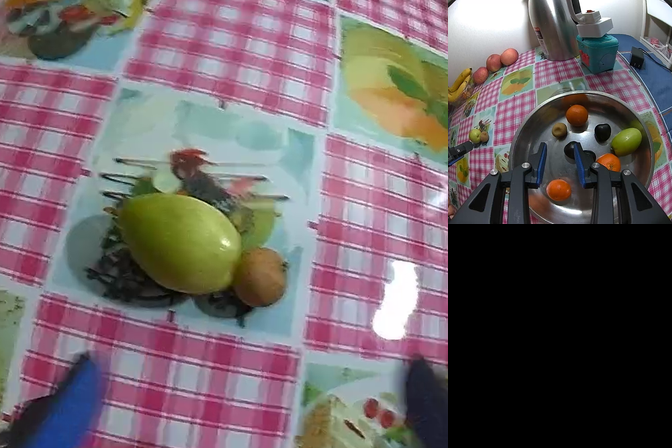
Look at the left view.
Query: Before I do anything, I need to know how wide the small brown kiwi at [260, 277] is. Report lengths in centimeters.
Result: 2.3 centimeters.
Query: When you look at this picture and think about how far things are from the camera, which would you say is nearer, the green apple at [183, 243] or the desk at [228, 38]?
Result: The green apple.
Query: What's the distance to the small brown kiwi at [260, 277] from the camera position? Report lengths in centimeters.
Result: 17.2 centimeters.
